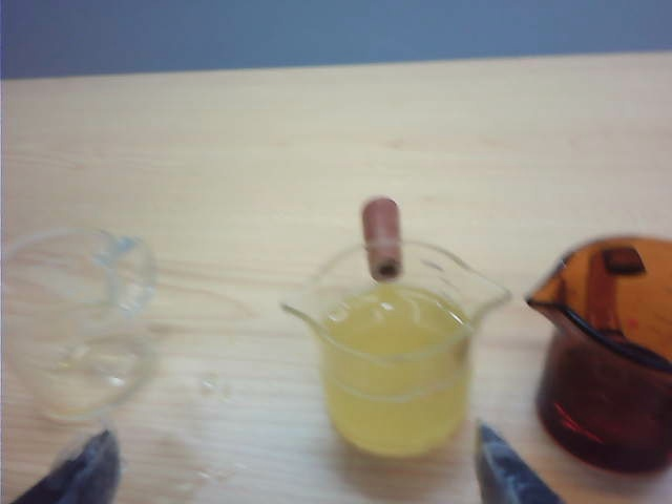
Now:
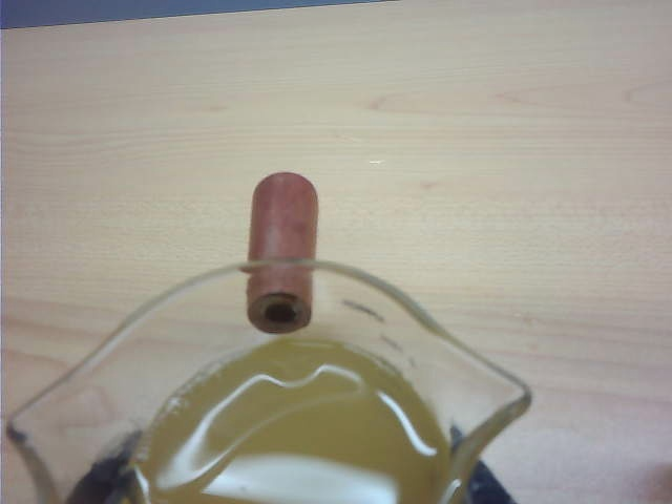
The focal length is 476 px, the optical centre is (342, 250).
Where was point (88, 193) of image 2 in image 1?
[208, 201]
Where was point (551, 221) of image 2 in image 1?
[504, 221]
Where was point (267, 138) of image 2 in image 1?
[322, 166]
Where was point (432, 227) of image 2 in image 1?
[431, 224]
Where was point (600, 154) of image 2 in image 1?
[542, 181]
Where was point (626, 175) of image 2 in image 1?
[556, 195]
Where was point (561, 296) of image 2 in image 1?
[503, 261]
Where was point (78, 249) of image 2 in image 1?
[210, 234]
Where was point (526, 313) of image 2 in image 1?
[482, 270]
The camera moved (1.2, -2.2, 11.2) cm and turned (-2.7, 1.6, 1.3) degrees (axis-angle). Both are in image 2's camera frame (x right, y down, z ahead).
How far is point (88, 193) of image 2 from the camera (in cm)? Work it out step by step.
In image 1: (208, 201)
Lens distortion: small
With the camera's turn undone = (208, 201) rotated by (2.7, -1.6, -1.3) degrees = (191, 181)
Disparity in x = 191 - 88 = 103 px
Pixels from centre = 191 - 342 = -151 px
Depth = (focal length * move right - pixels from centre * move ahead) / disparity = (476 * 1.2 - (-151) * 11.2) / 103 = (571.2 - (-1691.2)) / 103 = 2262.4 / 103 = 22.0 cm
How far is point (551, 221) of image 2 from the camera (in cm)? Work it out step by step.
In image 1: (504, 221)
Lens distortion: small
With the camera's turn undone = (504, 221) rotated by (2.7, -1.6, -1.3) degrees = (489, 195)
Disparity in x = 489 - 551 = -62 px
Pixels from centre = 489 - 342 = 147 px
Depth = (focal length * move right - pixels from centre * move ahead) / disparity = (476 * 1.2 - 147 * 11.2) / (-62) = (571.2 - 1646.4) / (-62) = -1075.2 / (-62) = 17.3 cm
